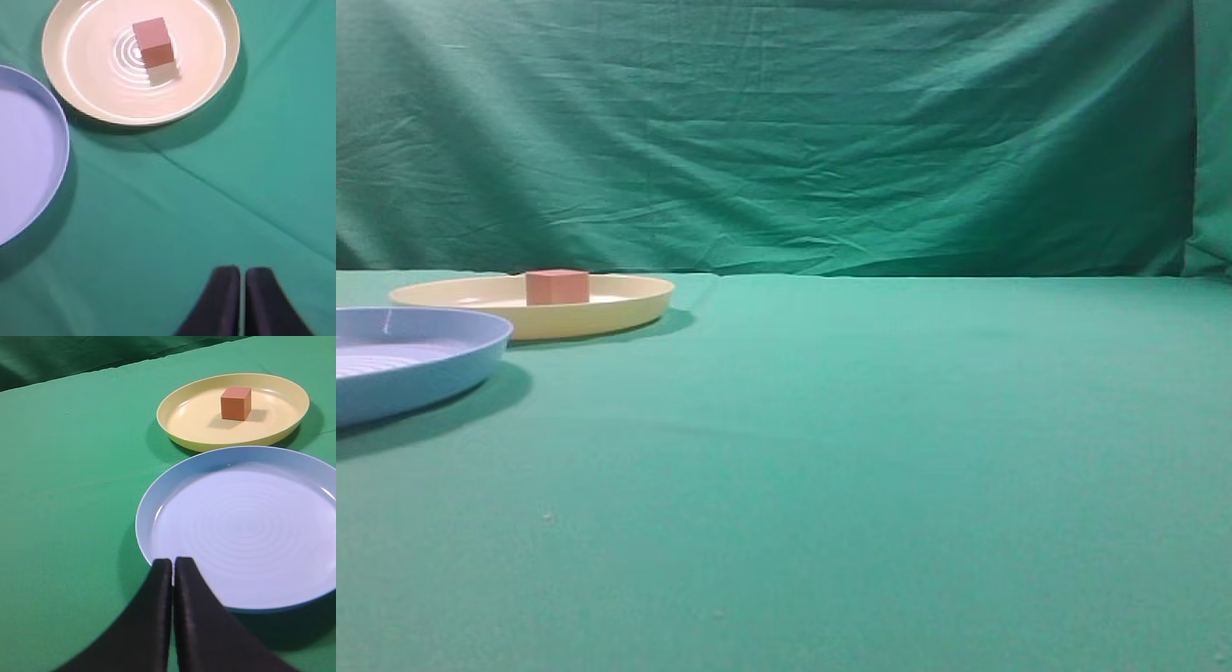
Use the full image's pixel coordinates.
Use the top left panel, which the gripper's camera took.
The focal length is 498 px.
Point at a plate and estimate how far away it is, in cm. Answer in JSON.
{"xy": [83, 81], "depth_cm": 49.4}
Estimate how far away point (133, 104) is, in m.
0.481
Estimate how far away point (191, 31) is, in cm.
52.0
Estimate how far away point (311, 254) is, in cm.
42.6
